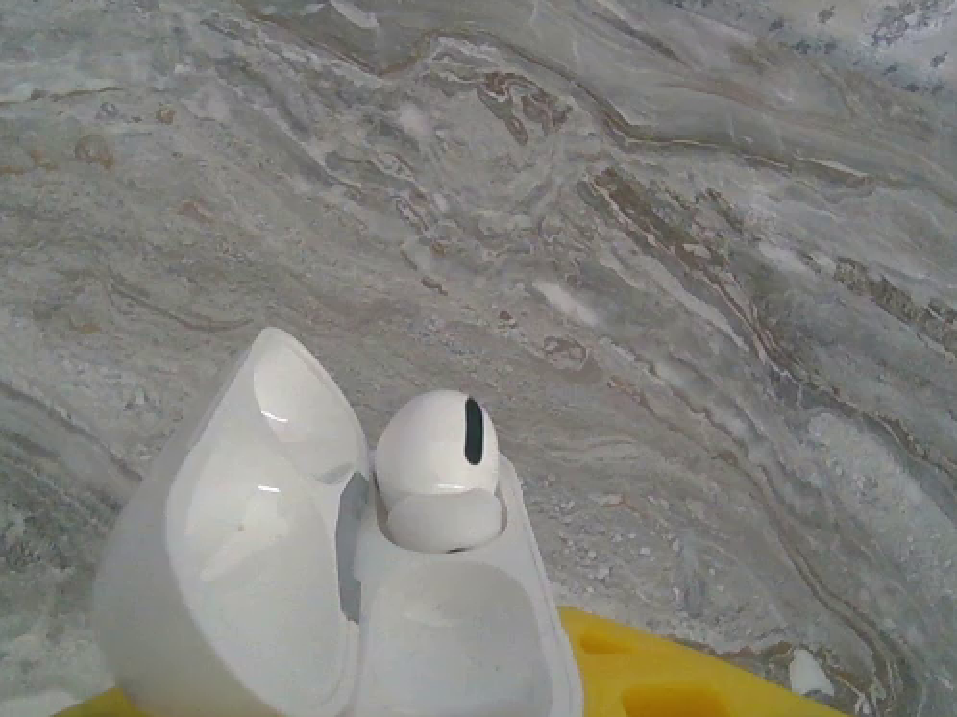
Is it accurate to tell a viewer of this photo that the seated earbud at (437, 452) sits on the right side of the lid?
=> yes
Which way would a fan aimed from the seated earbud at (437, 452) at the lid push the air, right or left as seen by the camera?
=> left
If the camera moved only as far as the lid is away, would it still fall short of the seated earbud at (437, 452)?
=> yes
